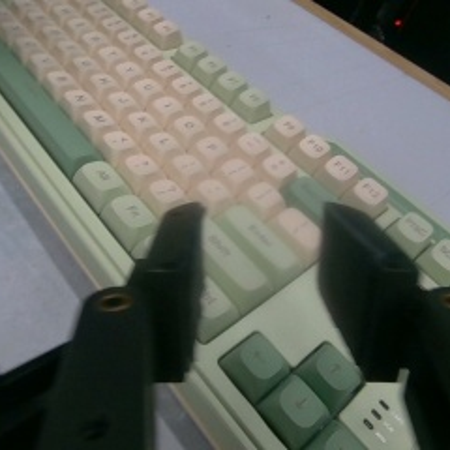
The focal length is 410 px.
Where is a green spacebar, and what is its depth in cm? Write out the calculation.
Location: (66, 145)
Endpoints: (17, 113), (45, 91)
Size in the image = √((45 - 17)² + (113 - 91)²) = 36 px
True size ≈ 1.7 cm
Distance from the camera = focal length × true size / size in the image = 410 × 1.7 / 36 = 19.4 cm
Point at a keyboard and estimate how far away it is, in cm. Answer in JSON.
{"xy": [135, 130], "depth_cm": 20.1}
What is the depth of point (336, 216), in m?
0.09
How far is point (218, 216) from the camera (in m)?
0.18
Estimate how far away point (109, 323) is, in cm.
6.6
